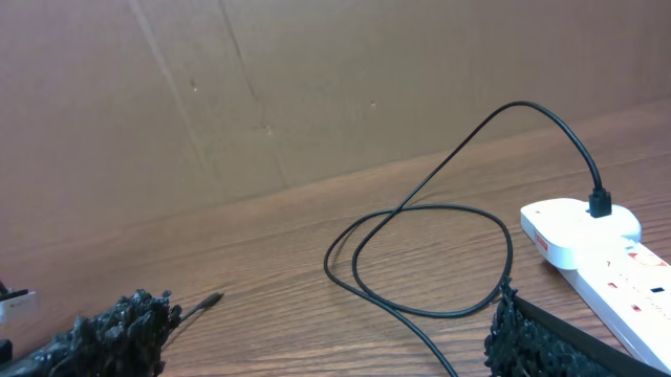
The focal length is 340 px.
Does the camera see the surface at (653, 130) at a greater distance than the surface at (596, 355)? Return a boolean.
true
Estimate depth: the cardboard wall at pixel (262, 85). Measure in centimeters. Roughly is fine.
59
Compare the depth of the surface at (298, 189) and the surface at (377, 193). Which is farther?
surface at (298, 189)
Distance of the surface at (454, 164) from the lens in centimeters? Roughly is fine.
55
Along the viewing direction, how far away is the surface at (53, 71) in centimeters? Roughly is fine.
60
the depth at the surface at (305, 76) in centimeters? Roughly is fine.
58
